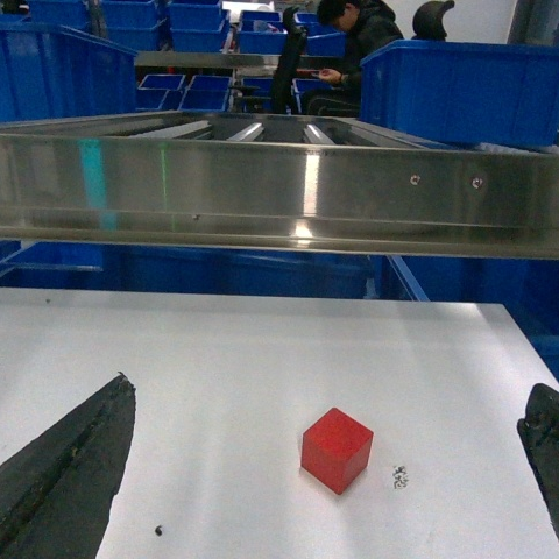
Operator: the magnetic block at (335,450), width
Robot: roughly 0.049 metres
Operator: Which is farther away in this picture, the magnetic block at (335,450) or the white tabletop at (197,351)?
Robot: the white tabletop
